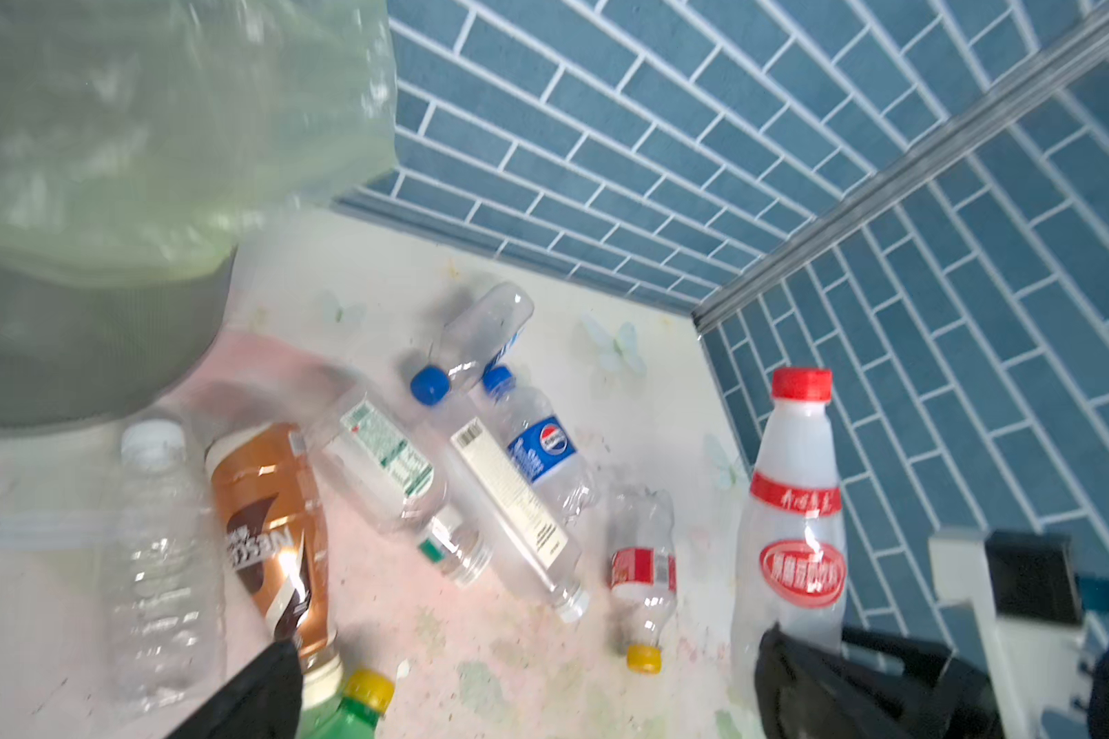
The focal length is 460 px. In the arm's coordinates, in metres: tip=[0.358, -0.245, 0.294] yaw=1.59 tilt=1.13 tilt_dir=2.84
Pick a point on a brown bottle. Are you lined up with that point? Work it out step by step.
Brown bottle: pixel (272, 524)
Where the gripper would land if lowered vertically: (273, 691)
Offset right in the image: about -0.030 m
Offset up in the image: about 0.080 m
Image right, in the arm's axes = (cos(yaw), sin(yaw)) = (cos(1.59), sin(1.59)) = (-0.019, 1.000)
Image up, in the arm's axes = (-sin(yaw), cos(yaw)) = (-1.000, -0.019)
Move = offset right * image right + offset up * image up = -0.030 * (-0.019, 1.000) + 0.080 * (-1.000, -0.019) = (-0.079, -0.032) m
Goal = tip + move = (0.358, -0.245) + (-0.079, -0.032) = (0.279, -0.277) m
Distance to move = sqrt((-0.079)^2 + (-0.032)^2) = 0.085 m
Lined up (within 0.02 m)? 0.085 >= 0.02, so no
